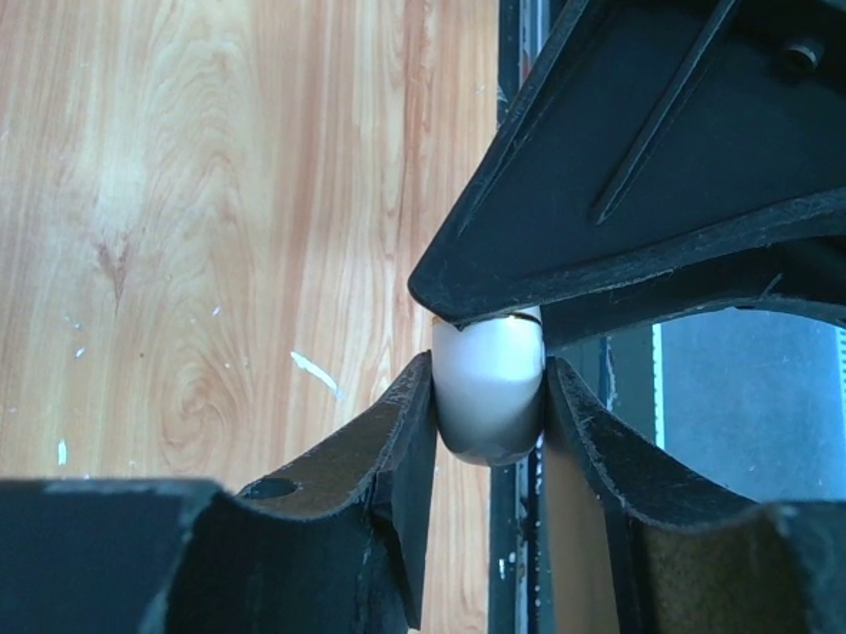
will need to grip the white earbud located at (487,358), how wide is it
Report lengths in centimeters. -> 2.1
